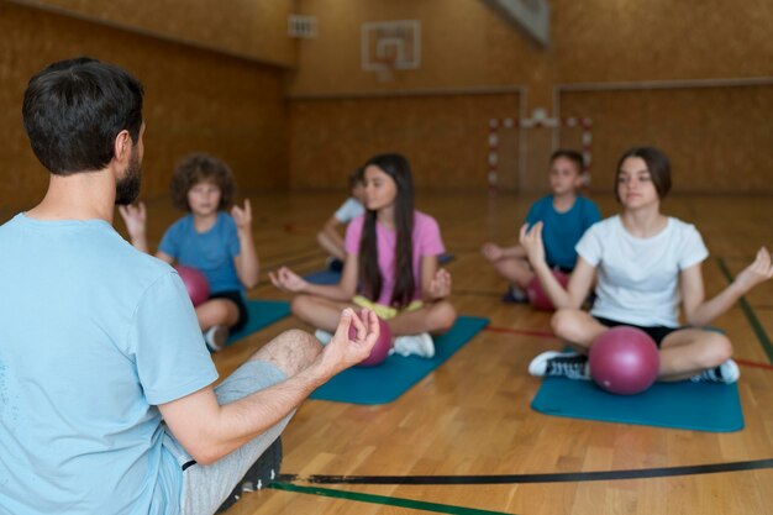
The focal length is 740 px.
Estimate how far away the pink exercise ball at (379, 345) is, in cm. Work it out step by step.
Edge pixels: (353, 326), (363, 367)
Actual span ≈ 16.8 cm
Span in the image = √((363 - 353)² + (367 - 326)²) = 42 px
Depth = focal length × actual span / span in the image = 740 × 16.8 / 42 = 296.0 cm
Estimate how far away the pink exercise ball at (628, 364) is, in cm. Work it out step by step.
Edge pixels: (588, 359), (660, 359)
Actual span ≈ 24.7 cm
Span in the image = 660 - 588 = 72 px
Depth = focal length × actual span / span in the image = 740 × 24.7 / 72 = 253.9 cm
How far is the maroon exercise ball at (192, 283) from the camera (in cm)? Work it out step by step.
Edge pixels: (179, 264), (200, 304)
Actual span ≈ 20.8 cm
Span in the image = √((200 - 179)² + (304 - 264)²) = 45 px
Depth = focal length × actual span / span in the image = 740 × 20.8 / 45 = 342.0 cm
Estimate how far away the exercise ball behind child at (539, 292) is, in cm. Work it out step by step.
Edge pixels: (557, 269), (535, 308)
Actual span ≈ 24.5 cm
Span in the image = √((557 - 535)² + (308 - 269)²) = 45 px
Depth = focal length × actual span / span in the image = 740 × 24.5 / 45 = 402.9 cm
